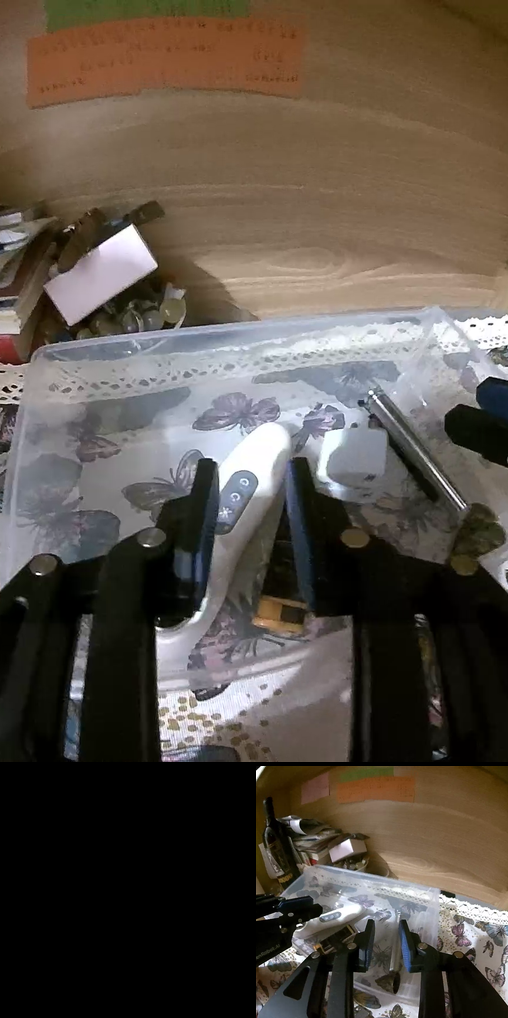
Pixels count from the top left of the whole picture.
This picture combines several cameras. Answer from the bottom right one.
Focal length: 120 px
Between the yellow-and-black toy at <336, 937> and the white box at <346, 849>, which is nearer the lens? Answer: yellow-and-black toy
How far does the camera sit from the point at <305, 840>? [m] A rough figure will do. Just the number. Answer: 0.23
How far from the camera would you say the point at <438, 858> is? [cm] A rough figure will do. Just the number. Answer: 26
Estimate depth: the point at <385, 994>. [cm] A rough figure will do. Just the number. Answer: 12
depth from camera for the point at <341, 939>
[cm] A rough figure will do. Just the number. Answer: 17
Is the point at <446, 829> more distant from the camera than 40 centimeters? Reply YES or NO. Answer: NO
